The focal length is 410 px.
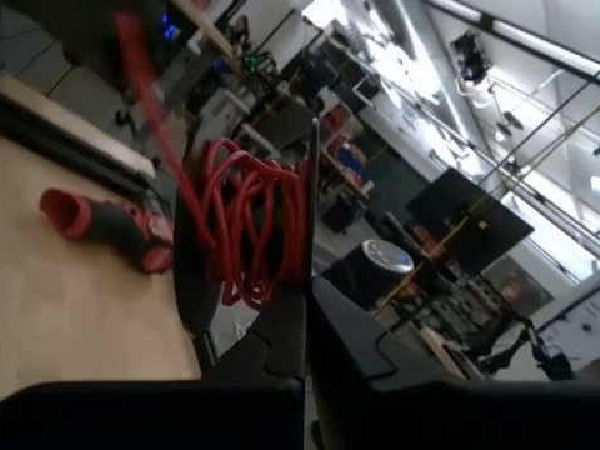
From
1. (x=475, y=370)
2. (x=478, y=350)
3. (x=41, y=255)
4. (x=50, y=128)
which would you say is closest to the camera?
(x=41, y=255)

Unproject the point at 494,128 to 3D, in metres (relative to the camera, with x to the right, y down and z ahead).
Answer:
(2.133, -1.069, 4.647)

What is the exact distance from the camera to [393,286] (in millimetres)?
956

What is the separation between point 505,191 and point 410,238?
2.462 meters

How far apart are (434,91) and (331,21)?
1495mm

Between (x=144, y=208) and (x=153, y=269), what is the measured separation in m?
0.093

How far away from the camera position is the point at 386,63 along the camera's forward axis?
5.033 m

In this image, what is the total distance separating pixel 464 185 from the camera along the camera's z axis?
2.610 m

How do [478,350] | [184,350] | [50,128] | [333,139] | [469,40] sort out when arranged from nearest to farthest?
[184,350], [50,128], [478,350], [469,40], [333,139]

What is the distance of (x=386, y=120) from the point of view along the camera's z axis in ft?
16.862

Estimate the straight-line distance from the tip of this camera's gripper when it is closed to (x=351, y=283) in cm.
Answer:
84.9

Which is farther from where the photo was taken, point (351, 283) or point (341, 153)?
point (341, 153)

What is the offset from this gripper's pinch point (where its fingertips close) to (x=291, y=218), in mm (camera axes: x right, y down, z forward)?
(-4, -21, 6)

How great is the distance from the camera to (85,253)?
461mm

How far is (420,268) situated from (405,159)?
2.745 meters

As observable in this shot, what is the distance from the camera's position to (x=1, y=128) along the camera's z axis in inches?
18.86

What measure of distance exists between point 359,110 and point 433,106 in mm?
866

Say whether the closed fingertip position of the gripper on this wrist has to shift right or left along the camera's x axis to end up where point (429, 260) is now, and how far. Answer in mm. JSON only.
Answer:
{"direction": "right", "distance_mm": 763}

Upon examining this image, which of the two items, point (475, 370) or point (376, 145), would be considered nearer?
point (475, 370)

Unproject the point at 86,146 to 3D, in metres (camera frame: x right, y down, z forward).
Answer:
(-0.333, -0.122, 0.605)

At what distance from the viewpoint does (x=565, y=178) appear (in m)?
4.275

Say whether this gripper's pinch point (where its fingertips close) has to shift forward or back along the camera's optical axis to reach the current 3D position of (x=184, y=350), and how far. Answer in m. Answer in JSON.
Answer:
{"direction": "forward", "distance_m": 0.373}

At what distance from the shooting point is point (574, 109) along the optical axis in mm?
3675

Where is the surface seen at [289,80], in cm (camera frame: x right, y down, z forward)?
(-12.5, -159.8, 449.5)

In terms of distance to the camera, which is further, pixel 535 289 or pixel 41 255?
pixel 535 289

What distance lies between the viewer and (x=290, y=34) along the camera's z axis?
4.607 m

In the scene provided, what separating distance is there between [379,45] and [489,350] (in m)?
3.786
